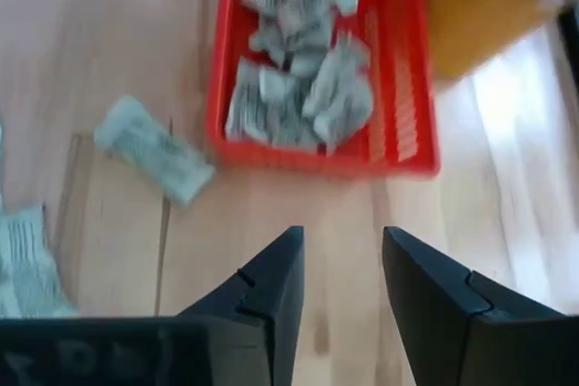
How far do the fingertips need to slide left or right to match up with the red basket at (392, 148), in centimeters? From here, 3.3 centimeters to the right.
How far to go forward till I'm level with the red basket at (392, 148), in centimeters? Around 10.7 centimeters to go.
